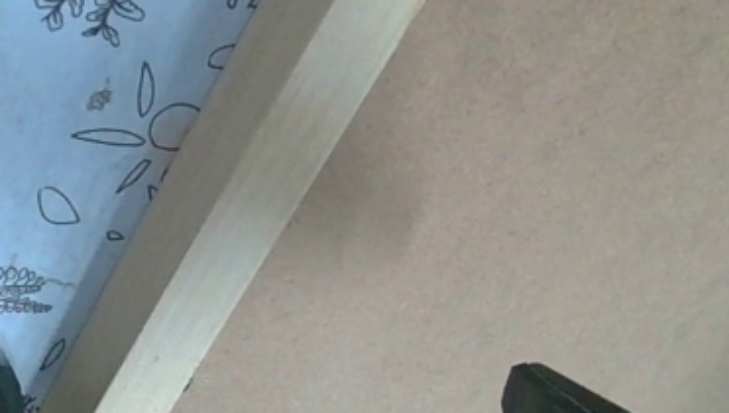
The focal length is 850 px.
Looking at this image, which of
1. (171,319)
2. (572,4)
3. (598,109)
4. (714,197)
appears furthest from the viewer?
(714,197)

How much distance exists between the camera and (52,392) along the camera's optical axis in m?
0.14

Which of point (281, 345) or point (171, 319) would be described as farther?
point (281, 345)

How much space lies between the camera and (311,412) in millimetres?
186

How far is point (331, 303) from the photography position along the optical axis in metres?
0.17

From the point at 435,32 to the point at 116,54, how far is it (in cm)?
5.2

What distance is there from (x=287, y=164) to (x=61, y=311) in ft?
0.16

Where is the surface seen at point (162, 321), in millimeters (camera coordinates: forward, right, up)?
(135, -33, -19)

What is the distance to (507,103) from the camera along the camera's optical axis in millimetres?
162

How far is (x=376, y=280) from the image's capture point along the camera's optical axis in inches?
6.76

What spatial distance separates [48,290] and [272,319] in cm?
4.4

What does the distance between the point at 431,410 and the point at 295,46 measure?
4.69 inches

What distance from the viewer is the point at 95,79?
0.12 metres

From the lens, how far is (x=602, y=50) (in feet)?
0.55

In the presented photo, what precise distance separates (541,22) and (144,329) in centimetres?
8.7

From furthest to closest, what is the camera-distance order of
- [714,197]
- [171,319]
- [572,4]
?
[714,197] > [572,4] > [171,319]

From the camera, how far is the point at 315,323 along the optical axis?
169mm

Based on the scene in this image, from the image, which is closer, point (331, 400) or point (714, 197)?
point (331, 400)

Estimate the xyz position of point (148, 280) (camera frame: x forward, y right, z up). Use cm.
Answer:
(13.5, -3.5, -1.2)

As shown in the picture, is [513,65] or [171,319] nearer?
[171,319]

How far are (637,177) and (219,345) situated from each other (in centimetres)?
10.5

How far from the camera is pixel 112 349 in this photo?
0.451ft

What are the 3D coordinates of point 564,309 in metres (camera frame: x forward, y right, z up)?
(0.220, 0.050, -0.027)
